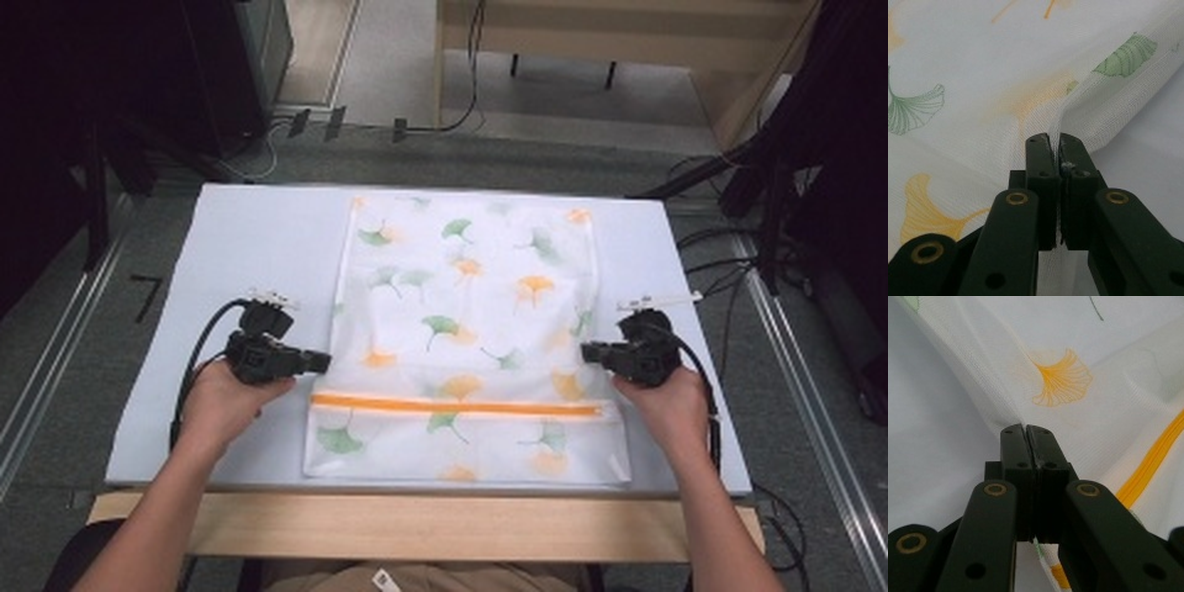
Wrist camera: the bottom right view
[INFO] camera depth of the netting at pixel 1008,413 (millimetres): 136
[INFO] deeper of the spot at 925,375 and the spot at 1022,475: spot at 925,375
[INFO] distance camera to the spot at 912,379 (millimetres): 130
